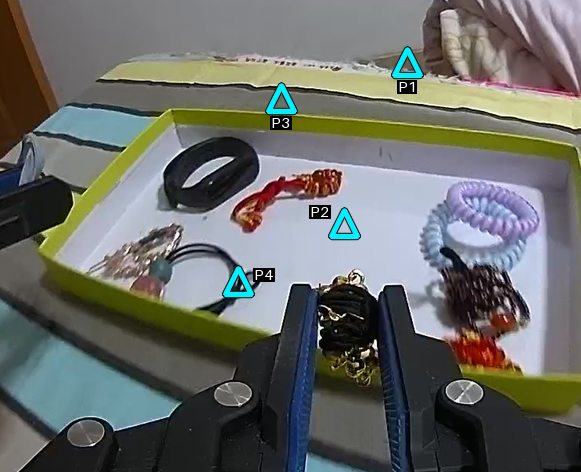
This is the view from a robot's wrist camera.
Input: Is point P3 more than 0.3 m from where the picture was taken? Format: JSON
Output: {"value": true}
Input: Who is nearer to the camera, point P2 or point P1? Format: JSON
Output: {"value": "point P2"}
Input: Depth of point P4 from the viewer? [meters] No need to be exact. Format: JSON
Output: {"value_m": 0.25}
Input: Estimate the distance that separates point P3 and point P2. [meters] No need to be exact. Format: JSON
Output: {"value_m": 0.16}
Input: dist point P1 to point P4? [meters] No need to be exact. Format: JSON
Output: {"value_m": 1.25}
